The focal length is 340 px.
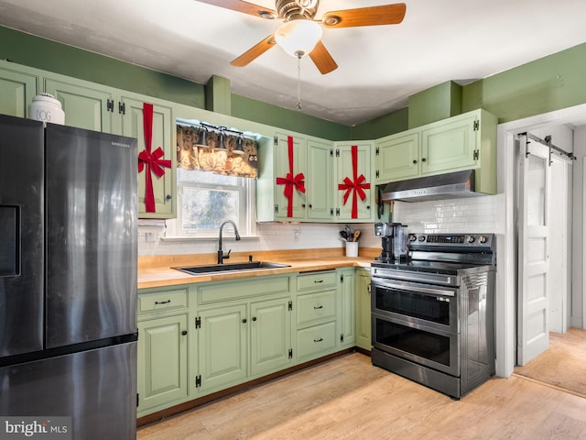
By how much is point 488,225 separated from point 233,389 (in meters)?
2.50

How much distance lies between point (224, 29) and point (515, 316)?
3354mm

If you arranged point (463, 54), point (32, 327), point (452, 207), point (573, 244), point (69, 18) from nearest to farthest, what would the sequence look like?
point (32, 327) → point (69, 18) → point (463, 54) → point (452, 207) → point (573, 244)

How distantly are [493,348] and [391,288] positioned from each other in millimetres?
985

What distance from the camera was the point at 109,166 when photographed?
163cm

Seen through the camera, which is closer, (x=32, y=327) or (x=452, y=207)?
(x=32, y=327)

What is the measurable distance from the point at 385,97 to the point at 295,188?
1326 millimetres

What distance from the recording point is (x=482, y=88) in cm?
302

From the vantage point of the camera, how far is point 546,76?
2615mm

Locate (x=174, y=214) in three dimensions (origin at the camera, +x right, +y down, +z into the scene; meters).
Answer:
(-0.88, -0.04, 2.51)

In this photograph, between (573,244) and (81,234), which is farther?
(573,244)

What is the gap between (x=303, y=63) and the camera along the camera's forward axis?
2723 mm

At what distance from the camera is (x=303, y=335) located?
2.91 m

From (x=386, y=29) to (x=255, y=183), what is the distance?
5.81 feet

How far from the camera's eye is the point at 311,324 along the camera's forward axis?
9.74 feet

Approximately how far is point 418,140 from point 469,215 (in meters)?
0.82

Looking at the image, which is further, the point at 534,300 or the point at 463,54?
the point at 534,300

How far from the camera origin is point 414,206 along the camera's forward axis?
346 centimetres

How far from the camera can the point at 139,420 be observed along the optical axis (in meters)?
2.12

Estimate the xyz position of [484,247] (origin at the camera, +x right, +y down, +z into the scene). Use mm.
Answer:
(1639, 231, 2871)

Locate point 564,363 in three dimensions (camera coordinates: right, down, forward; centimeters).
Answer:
(246, 130, 304)

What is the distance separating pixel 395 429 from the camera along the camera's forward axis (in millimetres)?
2092

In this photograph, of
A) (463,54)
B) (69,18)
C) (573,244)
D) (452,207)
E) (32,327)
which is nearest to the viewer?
(32,327)
